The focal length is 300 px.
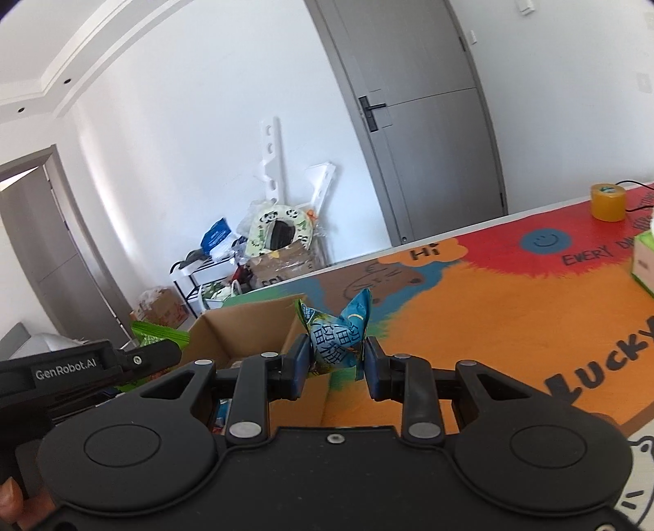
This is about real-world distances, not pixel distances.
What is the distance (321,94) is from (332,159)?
1.385ft

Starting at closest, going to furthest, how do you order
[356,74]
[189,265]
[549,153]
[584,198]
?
[584,198], [549,153], [356,74], [189,265]

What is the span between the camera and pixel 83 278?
2.067 meters

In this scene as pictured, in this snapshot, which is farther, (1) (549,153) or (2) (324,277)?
(1) (549,153)

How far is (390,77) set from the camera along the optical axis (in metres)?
1.545

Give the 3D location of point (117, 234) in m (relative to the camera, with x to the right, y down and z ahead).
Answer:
(-1.912, -0.310, 2.176)

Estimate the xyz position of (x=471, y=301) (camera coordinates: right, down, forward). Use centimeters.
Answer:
(17.5, 4.1, 36.6)

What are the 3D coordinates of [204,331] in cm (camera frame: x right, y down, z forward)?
(-16.6, 7.8, 35.7)

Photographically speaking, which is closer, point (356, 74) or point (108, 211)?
point (356, 74)

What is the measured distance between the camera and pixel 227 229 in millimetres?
2052

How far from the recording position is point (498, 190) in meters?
1.793

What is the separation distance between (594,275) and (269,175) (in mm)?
1750

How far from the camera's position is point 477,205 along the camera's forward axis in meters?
1.860

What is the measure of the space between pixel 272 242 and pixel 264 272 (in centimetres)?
19.9

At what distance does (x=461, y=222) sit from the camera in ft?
6.307

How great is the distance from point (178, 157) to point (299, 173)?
89.2 cm

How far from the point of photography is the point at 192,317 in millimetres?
2363

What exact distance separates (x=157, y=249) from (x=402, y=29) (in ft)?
7.891

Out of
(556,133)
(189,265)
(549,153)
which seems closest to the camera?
(556,133)

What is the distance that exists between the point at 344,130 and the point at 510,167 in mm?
1038

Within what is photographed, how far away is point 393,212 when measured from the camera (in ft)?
6.329

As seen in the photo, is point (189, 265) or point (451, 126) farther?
point (189, 265)

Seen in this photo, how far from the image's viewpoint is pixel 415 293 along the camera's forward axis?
429mm
